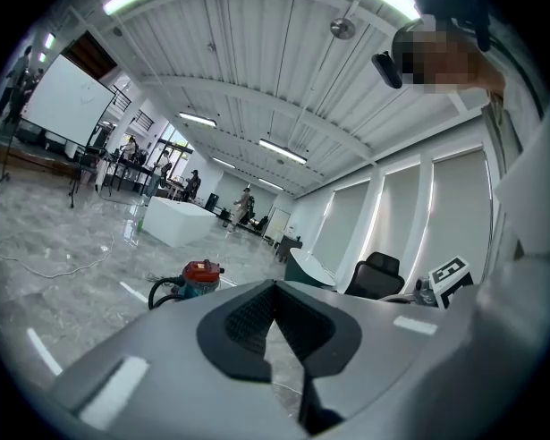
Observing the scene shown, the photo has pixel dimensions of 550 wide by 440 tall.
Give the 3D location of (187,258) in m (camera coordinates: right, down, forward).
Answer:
(-1.272, 0.576, 1.720)

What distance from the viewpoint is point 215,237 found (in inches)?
133.09

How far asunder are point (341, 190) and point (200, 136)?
5300 mm

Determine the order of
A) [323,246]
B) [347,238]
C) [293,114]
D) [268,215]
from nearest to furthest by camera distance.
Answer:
[293,114]
[347,238]
[323,246]
[268,215]

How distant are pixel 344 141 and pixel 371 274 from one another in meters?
2.112

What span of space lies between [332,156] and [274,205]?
2636 millimetres

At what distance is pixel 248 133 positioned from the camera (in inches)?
130.88

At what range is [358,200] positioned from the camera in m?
2.595

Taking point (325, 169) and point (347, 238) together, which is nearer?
point (347, 238)

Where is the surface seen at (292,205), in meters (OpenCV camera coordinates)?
(0.652, -0.538, 4.847)

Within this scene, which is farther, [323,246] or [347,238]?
[323,246]

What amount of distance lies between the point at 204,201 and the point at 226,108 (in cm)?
338.4

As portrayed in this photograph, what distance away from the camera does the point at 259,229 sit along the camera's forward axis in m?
4.811

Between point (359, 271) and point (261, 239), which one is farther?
point (261, 239)

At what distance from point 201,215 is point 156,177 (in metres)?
2.811

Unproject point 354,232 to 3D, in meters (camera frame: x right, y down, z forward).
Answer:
(1.393, 0.217, 2.166)

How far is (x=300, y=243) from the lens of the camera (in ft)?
13.444

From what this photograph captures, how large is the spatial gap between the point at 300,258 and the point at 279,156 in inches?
119.94

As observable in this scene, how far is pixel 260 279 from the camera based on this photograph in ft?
7.362

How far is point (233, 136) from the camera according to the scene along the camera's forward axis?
12.050ft

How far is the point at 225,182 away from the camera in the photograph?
191.34 inches

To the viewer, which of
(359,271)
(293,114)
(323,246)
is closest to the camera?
(359,271)

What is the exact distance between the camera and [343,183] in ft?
10.619
